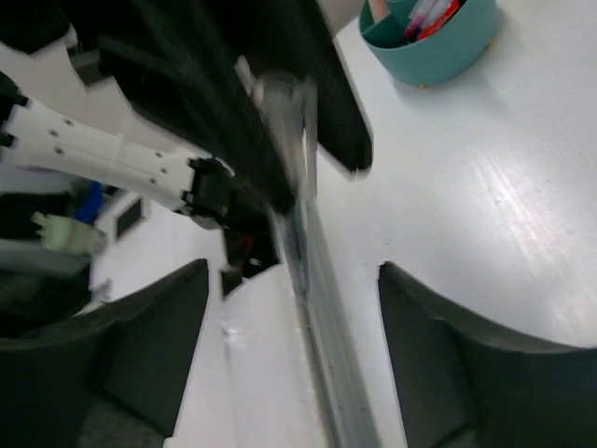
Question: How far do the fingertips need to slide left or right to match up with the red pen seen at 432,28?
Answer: It's 13.6 centimeters right.

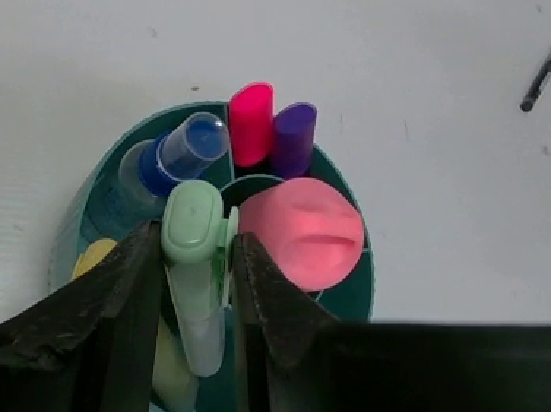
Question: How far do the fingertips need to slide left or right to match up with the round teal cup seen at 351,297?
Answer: It's 7.2 centimeters right.

